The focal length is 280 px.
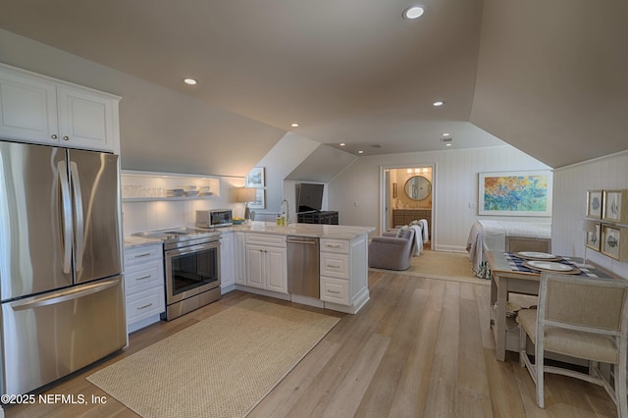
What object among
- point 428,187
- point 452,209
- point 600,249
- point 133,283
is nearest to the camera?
point 600,249

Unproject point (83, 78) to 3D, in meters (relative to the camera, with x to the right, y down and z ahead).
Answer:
(-2.03, -1.15, 2.46)

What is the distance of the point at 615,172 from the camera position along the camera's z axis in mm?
2289

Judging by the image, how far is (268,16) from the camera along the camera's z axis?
1729mm

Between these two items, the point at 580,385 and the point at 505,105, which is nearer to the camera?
the point at 580,385

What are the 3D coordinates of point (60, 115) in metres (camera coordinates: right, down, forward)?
(-2.02, -0.75, 2.23)

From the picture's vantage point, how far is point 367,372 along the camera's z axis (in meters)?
2.31

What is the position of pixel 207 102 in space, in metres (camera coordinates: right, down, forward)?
(-1.27, -1.27, 3.33)

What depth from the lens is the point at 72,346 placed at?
7.43 ft

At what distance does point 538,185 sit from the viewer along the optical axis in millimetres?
5965

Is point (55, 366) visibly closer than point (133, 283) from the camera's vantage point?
Yes

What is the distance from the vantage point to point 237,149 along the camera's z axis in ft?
14.9

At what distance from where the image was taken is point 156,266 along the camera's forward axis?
10.4ft

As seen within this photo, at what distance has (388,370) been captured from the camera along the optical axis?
2334mm

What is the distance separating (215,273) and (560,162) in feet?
15.5

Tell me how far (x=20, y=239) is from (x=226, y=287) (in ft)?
8.19

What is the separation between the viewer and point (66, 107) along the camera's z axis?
226 centimetres

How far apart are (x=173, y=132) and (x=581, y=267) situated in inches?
177

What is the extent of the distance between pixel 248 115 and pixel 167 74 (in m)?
1.35

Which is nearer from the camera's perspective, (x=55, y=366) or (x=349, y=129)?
(x=55, y=366)

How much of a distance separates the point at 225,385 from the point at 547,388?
2.46 metres

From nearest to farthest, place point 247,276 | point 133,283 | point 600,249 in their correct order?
point 600,249
point 133,283
point 247,276

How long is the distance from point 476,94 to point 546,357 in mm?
2646
